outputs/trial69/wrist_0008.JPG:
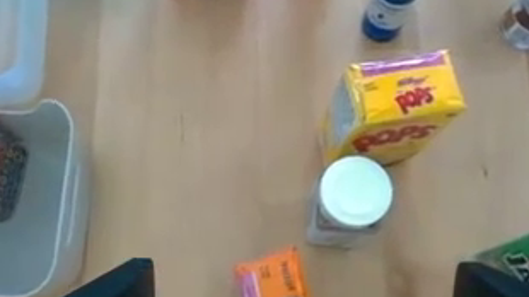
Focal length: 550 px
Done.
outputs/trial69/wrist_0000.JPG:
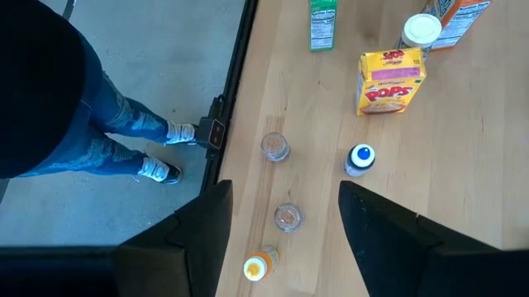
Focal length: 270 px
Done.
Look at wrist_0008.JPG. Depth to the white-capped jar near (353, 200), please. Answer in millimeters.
342 millimeters
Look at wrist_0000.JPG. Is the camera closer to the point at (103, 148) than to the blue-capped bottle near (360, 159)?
no
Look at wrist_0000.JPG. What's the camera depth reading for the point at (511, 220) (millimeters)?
366 millimeters
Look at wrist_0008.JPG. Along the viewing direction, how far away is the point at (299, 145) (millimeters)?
466 millimeters
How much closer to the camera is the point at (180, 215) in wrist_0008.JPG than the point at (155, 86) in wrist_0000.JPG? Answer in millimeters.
1128 millimeters
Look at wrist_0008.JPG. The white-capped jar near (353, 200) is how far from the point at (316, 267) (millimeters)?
112 millimeters
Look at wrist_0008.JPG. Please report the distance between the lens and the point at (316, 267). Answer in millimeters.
434 millimeters
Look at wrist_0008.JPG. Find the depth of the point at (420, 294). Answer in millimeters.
430 millimeters
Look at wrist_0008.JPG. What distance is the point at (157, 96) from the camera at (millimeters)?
476 millimeters
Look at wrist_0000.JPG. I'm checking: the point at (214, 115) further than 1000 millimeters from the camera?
no
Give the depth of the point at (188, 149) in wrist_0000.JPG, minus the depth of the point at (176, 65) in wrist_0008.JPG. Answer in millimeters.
930 millimeters
